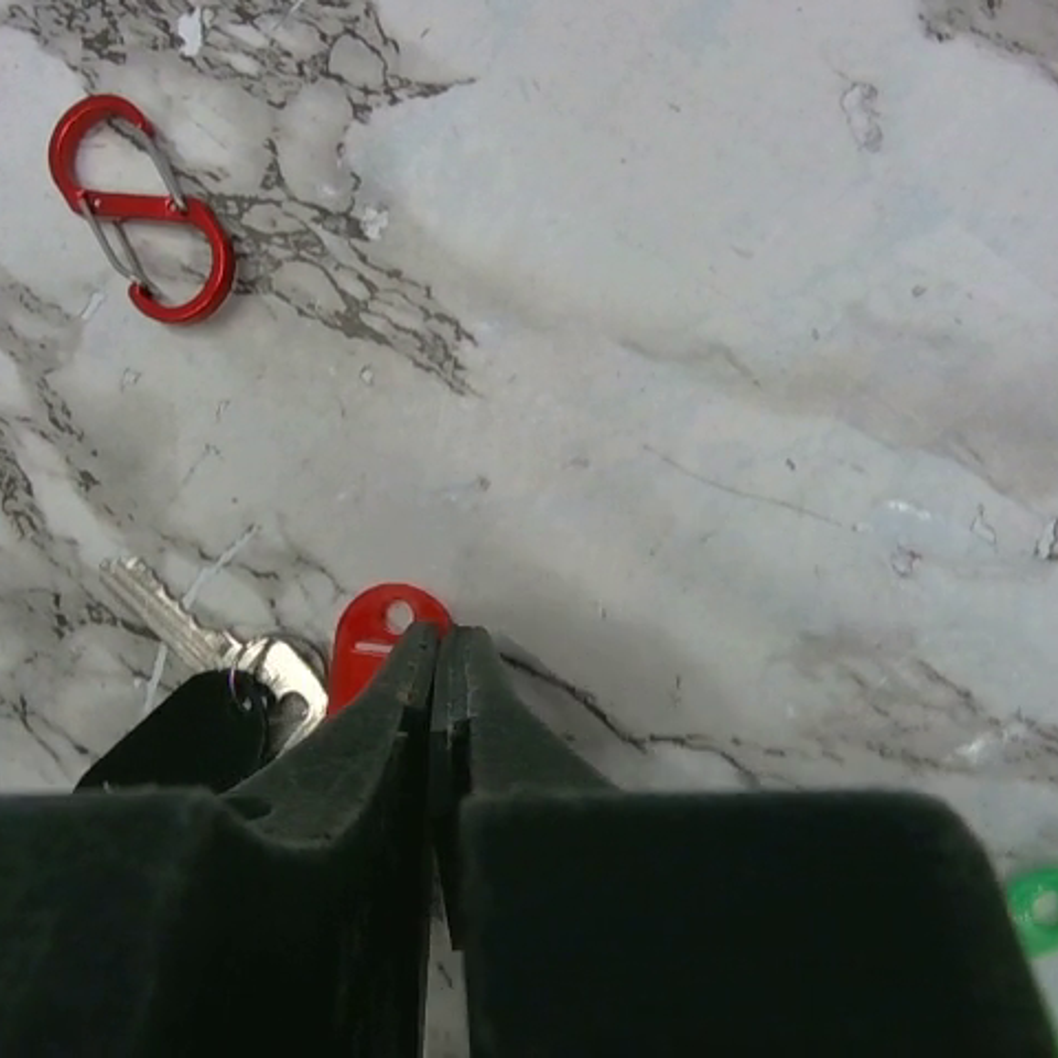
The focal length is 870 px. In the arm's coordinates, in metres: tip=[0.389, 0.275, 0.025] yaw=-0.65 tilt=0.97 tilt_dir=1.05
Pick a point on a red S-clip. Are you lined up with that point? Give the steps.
Red S-clip: pixel (113, 208)
Spot straight below the gripper: (451, 637)
Offset right in the picture ≈ -0.065 m
Offset up in the picture ≈ 0.082 m
Picture right, in the arm's axes = (cos(yaw), sin(yaw)) = (cos(-0.65), sin(-0.65)) = (0.796, -0.605)
Picture up, in the arm's axes = (-sin(yaw), cos(yaw)) = (0.605, 0.796)
Move = offset right × picture right + offset up × picture up = -0.065 × (0.796, -0.605) + 0.082 × (0.605, 0.796) = (-0.002, 0.105) m
New position = tip + move = (0.389, 0.275) + (-0.002, 0.105) = (0.387, 0.380) m
Length of the move = √((-0.002)² + 0.105²) = 0.105 m
Lined up (within 0.02 m)? 0.105 ≥ 0.02, so no
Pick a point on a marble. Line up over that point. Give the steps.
Marble: pixel (706, 340)
Spot straight below the gripper: (451, 637)
Offset right in the picture ≈ 0.045 m
Offset up in the picture ≈ 0.052 m
Picture right, in the arm's axes = (cos(yaw), sin(yaw)) = (cos(-0.65), sin(-0.65)) = (0.796, -0.605)
Picture up, in the arm's axes = (-sin(yaw), cos(yaw)) = (0.605, 0.796)
Move = offset right × picture right + offset up × picture up = 0.045 × (0.796, -0.605) + 0.052 × (0.605, 0.796) = (0.067, 0.014) m
New position = tip + move = (0.389, 0.275) + (0.067, 0.014) = (0.456, 0.289) m
Length of the move = √(0.067² + 0.014²) = 0.068 m
Lined up before the move (within 0.02 m)? 0.068 ≥ 0.02, so no
